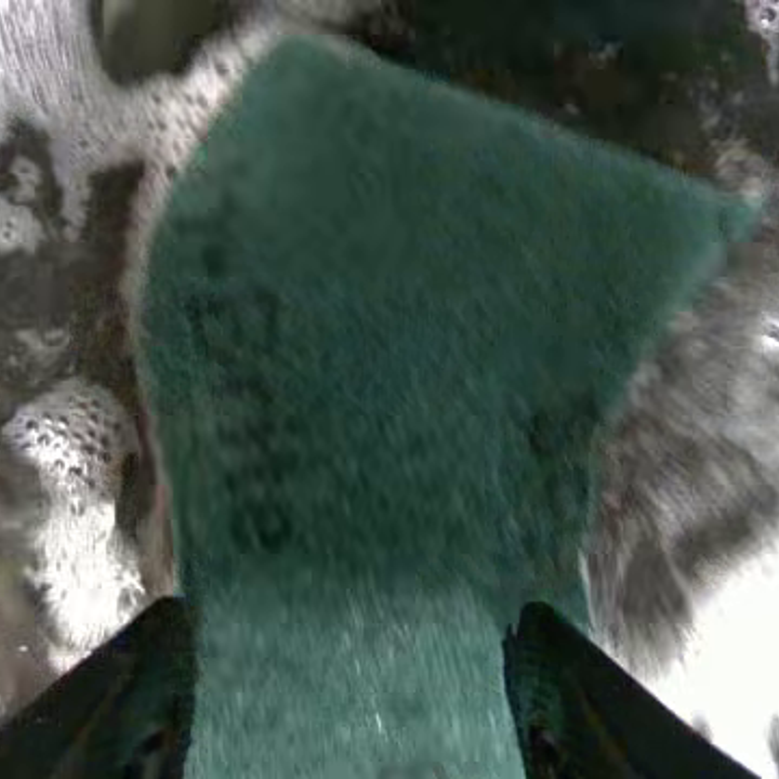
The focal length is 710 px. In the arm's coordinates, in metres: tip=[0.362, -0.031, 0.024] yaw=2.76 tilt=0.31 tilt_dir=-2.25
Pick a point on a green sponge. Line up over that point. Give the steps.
Green sponge: pixel (390, 371)
Spot straight below the gripper: (337, 607)
Error right in the picture ≈ 0.007 m
Error up in the picture ≈ 0.035 m
Picture right, in the arm's axes = (cos(yaw), sin(yaw)) = (cos(2.76), sin(2.76)) = (-0.928, 0.372)
Picture up, in the arm's axes = (-sin(yaw), cos(yaw)) = (-0.372, -0.928)
Move = error right × picture right + error up × picture up = 0.007 × (-0.928, 0.372) + 0.035 × (-0.372, -0.928) = (-0.020, -0.030) m
Goal = tip + move = (0.362, -0.031) + (-0.020, -0.030) = (0.342, -0.061) m
Length of the move = √((-0.020)² + (-0.030)²) = 0.036 m
Lined up before the move (within 0.02 m)? 0.036 ≥ 0.02, so no
